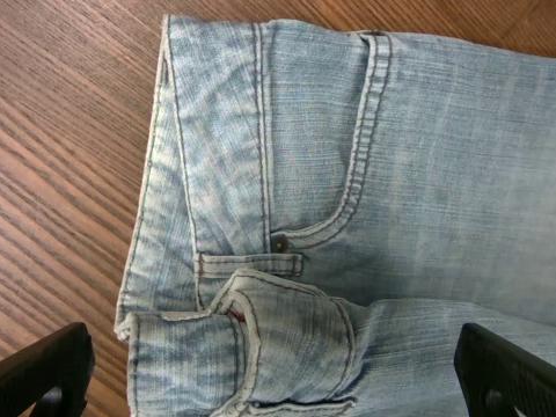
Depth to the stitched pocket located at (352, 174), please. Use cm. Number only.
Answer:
19.2
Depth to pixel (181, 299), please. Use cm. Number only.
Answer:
18.5
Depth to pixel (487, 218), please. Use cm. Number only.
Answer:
21.0
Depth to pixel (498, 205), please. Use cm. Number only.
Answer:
21.1
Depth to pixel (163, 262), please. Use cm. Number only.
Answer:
18.2
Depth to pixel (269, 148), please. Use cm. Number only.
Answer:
18.0
